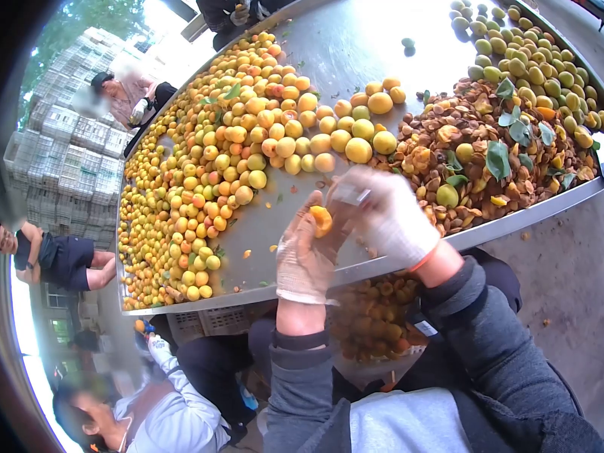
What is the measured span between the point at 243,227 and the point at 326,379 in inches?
16.31

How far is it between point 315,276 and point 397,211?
4.83 inches

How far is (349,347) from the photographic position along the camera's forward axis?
60.1cm

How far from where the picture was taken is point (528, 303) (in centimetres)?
49.3

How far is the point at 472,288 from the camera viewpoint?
0.19 metres

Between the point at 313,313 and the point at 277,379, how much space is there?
11.0 cm

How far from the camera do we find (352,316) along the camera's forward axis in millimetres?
616

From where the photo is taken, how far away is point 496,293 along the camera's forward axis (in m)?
0.20

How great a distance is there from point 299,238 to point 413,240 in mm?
130

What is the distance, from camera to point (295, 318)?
270mm

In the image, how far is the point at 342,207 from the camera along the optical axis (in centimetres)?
23.1

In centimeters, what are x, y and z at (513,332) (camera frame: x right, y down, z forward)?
(23.1, 12.2, 15.6)

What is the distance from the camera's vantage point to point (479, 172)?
28.0 centimetres

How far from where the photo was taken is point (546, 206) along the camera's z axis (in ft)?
0.78

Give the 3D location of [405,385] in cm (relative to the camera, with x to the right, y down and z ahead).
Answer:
(19.4, 32.1, 35.0)

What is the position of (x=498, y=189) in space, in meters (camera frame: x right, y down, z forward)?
(0.296, -0.059, 0.257)

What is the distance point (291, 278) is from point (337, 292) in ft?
1.53
